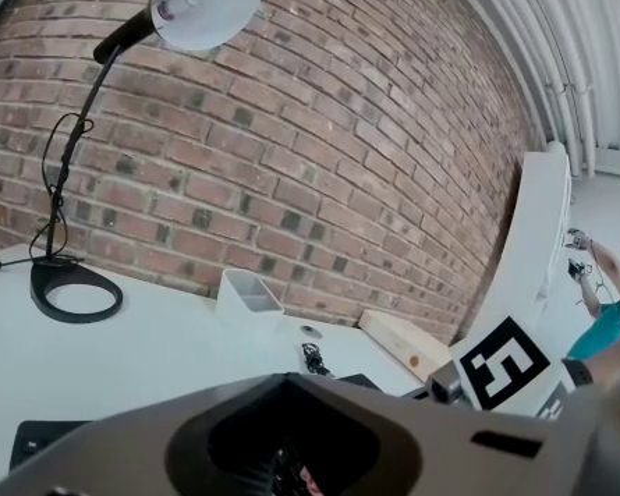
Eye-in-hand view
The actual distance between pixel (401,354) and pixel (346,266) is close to 28.1 centimetres.
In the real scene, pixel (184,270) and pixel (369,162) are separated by 53.9 centimetres, point to point.
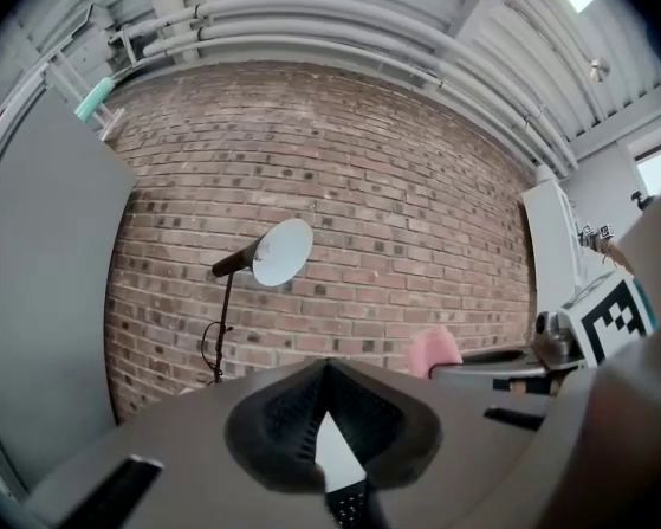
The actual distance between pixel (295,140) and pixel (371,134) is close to 36.4 centimetres.
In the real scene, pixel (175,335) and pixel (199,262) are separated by 26.7 centimetres, point to point.
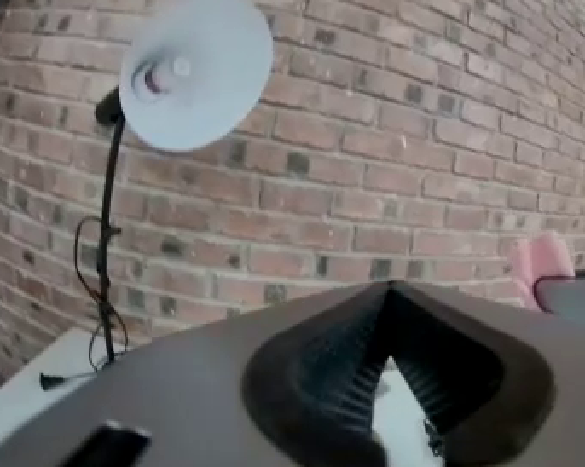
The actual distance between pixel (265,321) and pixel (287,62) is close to 44.4 centimetres.
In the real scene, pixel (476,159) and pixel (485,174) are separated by 4.4 centimetres, point to point.
